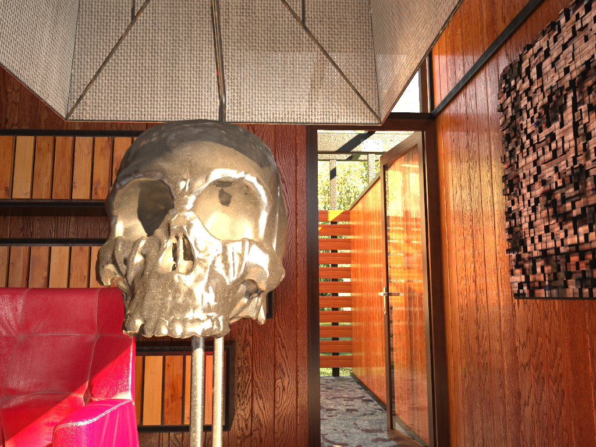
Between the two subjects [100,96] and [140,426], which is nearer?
[100,96]

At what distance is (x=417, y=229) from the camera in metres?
3.08

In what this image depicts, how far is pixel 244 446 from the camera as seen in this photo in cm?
268

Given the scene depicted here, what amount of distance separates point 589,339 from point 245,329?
5.56ft

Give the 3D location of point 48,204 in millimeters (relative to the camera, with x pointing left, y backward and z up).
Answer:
(1216, -2510, 95)

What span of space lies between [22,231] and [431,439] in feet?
8.14

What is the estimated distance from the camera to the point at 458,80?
2604 millimetres

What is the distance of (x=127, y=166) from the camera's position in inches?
12.7

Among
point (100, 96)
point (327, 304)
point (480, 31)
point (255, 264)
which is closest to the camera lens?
point (255, 264)

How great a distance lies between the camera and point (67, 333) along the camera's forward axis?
170 centimetres

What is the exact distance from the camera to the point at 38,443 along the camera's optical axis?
1.65m

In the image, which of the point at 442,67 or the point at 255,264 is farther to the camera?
the point at 442,67

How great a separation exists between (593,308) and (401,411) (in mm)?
1958

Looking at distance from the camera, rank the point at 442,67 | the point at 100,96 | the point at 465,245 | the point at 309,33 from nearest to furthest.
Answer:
the point at 309,33 → the point at 100,96 → the point at 465,245 → the point at 442,67

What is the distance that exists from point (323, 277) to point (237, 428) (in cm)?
345

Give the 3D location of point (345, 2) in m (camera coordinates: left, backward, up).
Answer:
(-0.05, -0.53, 0.23)

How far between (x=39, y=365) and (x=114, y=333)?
28 centimetres

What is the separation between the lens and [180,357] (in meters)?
2.42

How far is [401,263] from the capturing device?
3.28m

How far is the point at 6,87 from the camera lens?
9.45 feet

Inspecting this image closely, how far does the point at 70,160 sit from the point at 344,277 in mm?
4037

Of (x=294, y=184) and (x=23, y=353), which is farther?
(x=294, y=184)

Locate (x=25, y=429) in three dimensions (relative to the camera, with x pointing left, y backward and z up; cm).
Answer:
(85, -162, -65)
